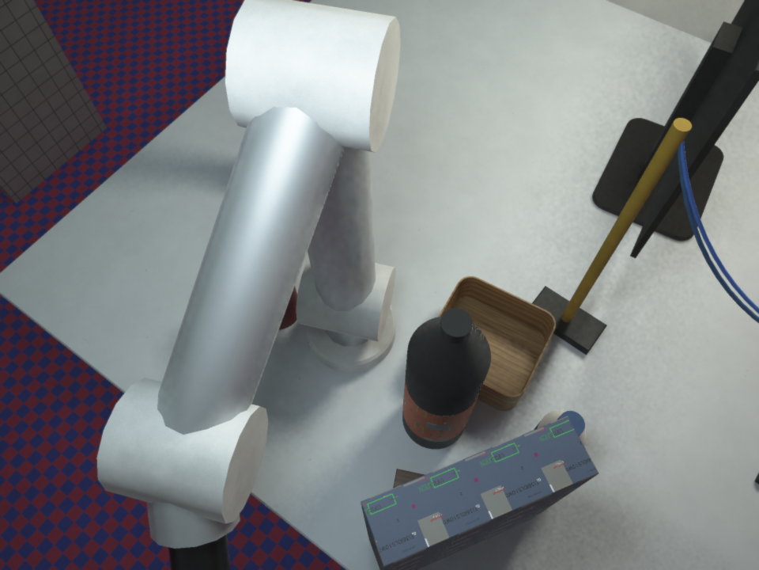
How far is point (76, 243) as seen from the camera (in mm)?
989

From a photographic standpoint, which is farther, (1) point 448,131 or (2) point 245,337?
(1) point 448,131

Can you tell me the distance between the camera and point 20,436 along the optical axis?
1585mm

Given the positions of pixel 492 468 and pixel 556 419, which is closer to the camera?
pixel 492 468

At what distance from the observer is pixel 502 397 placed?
805mm

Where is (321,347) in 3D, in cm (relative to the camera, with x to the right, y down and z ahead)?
(-8.2, 8.8, 86.1)

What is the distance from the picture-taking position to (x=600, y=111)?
111.3cm

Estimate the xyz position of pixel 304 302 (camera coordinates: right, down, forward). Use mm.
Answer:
(-94, 21, 767)

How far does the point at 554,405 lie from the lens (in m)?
0.853

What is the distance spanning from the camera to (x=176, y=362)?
1.606 feet

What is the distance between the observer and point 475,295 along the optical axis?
921 mm

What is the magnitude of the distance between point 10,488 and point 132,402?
131.1cm

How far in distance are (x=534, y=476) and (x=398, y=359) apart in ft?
1.252

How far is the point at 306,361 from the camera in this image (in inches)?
34.98

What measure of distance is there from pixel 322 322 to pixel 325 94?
39.7 cm

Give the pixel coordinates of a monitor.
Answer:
(708, 120)

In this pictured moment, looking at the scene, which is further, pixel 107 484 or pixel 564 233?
pixel 564 233

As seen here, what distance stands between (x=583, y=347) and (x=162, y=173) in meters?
0.744
